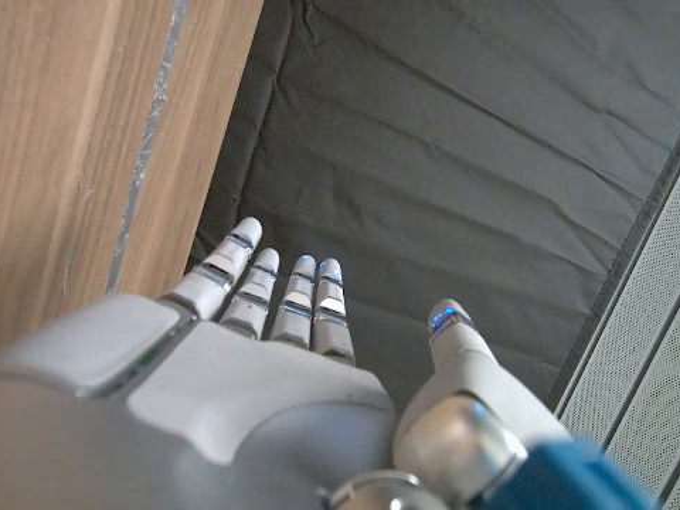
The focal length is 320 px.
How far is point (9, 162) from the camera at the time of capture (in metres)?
0.145

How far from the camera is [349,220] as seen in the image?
1.853 feet

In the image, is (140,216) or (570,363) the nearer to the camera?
(140,216)

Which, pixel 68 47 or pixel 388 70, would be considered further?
pixel 388 70

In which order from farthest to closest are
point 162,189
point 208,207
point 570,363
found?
1. point 570,363
2. point 208,207
3. point 162,189

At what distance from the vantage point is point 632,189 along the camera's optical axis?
2.120 ft

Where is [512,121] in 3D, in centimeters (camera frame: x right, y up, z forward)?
(31.1, 22.3, 58.2)

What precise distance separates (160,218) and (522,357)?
712 millimetres

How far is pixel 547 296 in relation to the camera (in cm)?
65.7

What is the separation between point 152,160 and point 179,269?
0.244m

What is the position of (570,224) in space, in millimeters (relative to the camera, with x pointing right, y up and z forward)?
(459, 55, 637)

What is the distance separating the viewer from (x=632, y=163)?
2.087 ft

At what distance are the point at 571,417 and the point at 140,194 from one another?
1.733 m

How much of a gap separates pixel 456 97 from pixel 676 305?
125.1cm

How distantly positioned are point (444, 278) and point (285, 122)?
1.271ft

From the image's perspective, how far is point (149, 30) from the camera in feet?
0.727

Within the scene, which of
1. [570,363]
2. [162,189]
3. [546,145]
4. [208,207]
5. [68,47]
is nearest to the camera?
[68,47]

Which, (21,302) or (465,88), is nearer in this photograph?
(21,302)

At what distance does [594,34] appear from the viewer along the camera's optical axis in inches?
22.84

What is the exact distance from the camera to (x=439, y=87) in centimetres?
55.3

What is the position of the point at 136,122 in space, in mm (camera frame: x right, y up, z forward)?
(-153, 92, 241)

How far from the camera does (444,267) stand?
60.8cm

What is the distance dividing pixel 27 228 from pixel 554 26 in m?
0.758
